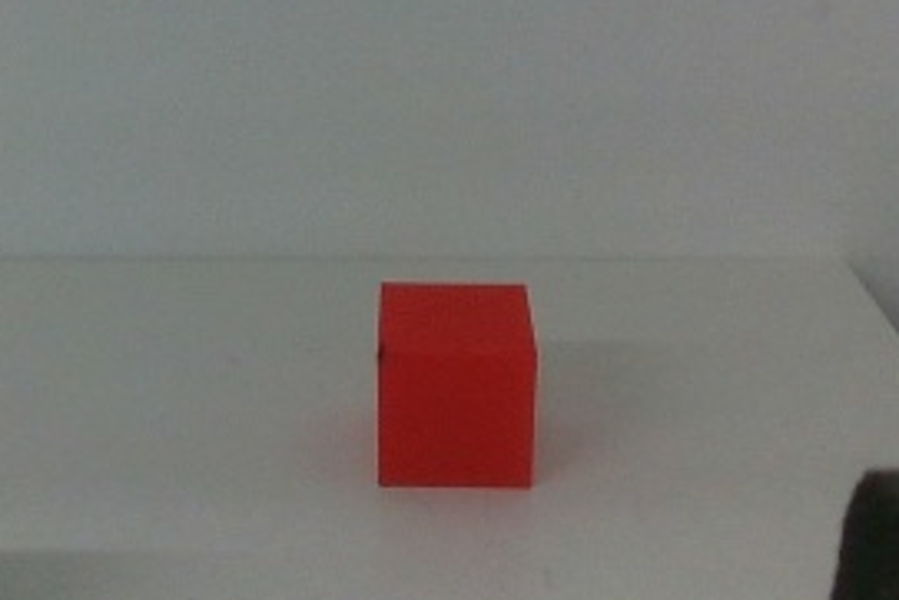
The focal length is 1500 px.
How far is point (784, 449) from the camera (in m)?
0.506
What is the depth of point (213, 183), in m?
0.659
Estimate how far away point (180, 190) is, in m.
0.661
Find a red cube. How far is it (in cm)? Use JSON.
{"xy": [456, 386], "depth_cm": 46.7}
